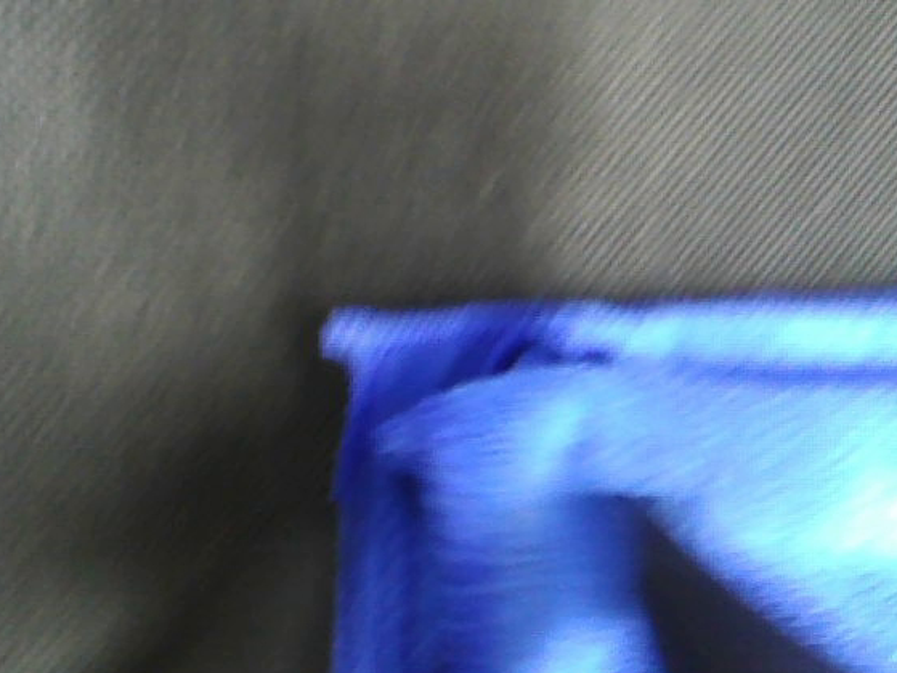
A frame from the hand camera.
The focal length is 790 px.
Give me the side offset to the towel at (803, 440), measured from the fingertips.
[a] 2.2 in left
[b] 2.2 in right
b
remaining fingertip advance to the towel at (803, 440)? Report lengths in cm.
1.7 cm
